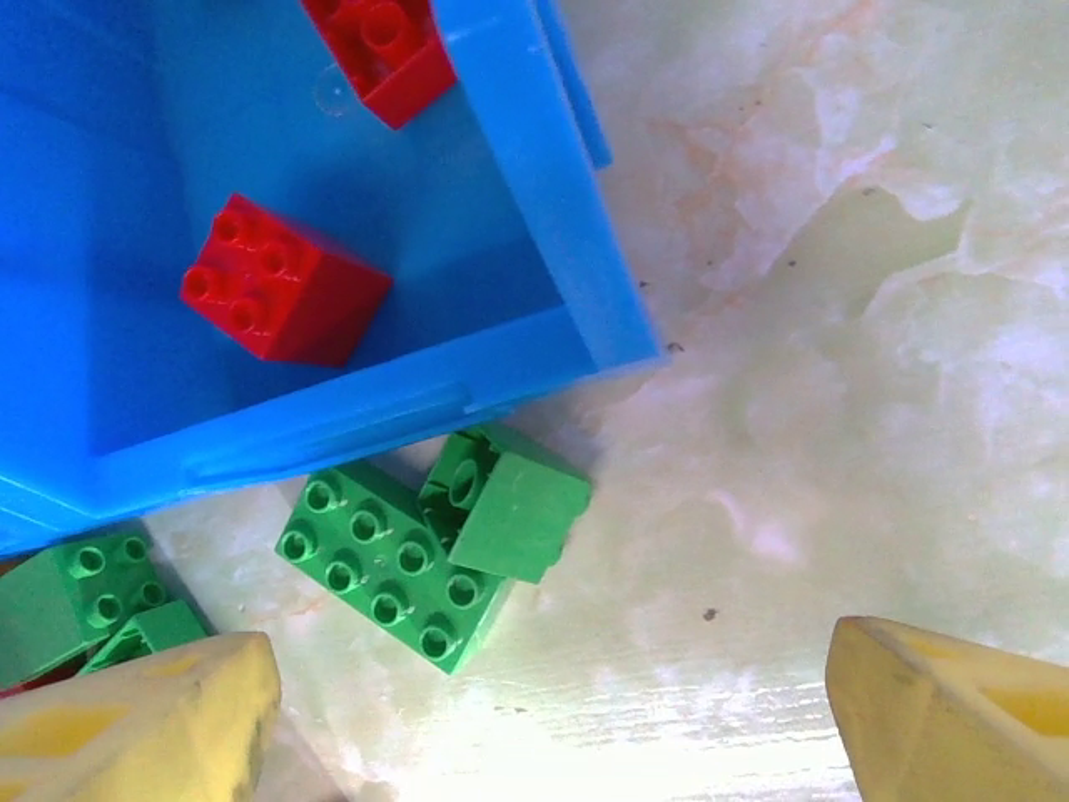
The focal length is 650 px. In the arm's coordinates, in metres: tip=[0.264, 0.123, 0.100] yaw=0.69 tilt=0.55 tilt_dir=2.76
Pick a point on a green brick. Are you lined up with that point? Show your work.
Green brick: pixel (358, 535)
Spot straight below the gripper: (644, 547)
Offset right in the image ≈ -0.073 m
Offset up in the image ≈ 0.006 m
Image right, in the arm's axes = (cos(yaw), sin(yaw)) = (cos(0.69), sin(0.69)) = (0.771, 0.637)
Image up, in the arm's axes = (-sin(yaw), cos(yaw)) = (-0.637, 0.771)
Move = offset right × image right + offset up × image up = -0.073 × (0.771, 0.637) + 0.006 × (-0.637, 0.771) = (-0.060, -0.042) m
Target = tip + move = (0.264, 0.123) + (-0.060, -0.042) = (0.204, 0.081) m
Distance to move = √((-0.060)² + (-0.042)²) = 0.073 m
Lined up (within 0.02 m)? 0.073 ≥ 0.02, so no
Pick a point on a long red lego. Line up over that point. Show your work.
Long red lego: pixel (294, 299)
Spot straight below the gripper: (644, 547)
Offset right in the image ≈ -0.077 m
Offset up in the image ≈ 0.066 m
Image right, in the arm's axes = (cos(yaw), sin(yaw)) = (cos(0.69), sin(0.69)) = (0.771, 0.637)
Image up, in the arm's axes = (-sin(yaw), cos(yaw)) = (-0.637, 0.771)
Move = offset right × image right + offset up × image up = -0.077 × (0.771, 0.637) + 0.066 × (-0.637, 0.771) = (-0.101, 0.002) m
Target = tip + move = (0.264, 0.123) + (-0.101, 0.002) = (0.163, 0.125) m
Distance to move = √((-0.101)² + 0.002²) = 0.101 m
Lined up to begin with (within 0.02 m)? 0.101 ≥ 0.02, so no
